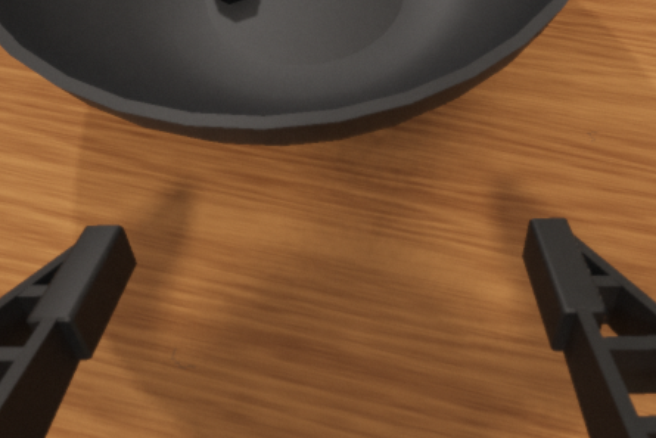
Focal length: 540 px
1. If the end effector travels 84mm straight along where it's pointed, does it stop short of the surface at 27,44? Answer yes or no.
no
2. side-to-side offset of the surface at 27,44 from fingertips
70mm to the left
